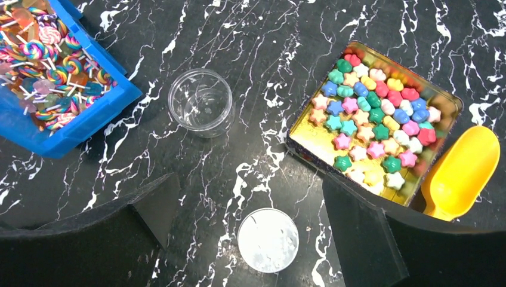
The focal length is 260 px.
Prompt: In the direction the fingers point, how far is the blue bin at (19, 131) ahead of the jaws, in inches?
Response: 5.5 in

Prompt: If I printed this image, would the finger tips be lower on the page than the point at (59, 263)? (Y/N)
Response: N

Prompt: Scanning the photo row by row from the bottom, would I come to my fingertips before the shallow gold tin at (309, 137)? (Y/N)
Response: Y

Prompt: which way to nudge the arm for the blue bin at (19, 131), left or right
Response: Left

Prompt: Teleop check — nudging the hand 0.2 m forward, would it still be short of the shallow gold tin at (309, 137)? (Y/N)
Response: N

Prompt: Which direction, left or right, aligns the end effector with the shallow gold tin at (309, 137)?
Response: Right

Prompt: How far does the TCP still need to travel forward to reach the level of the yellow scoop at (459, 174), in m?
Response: 0.103 m

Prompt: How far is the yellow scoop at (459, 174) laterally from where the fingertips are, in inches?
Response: 10.8 in right

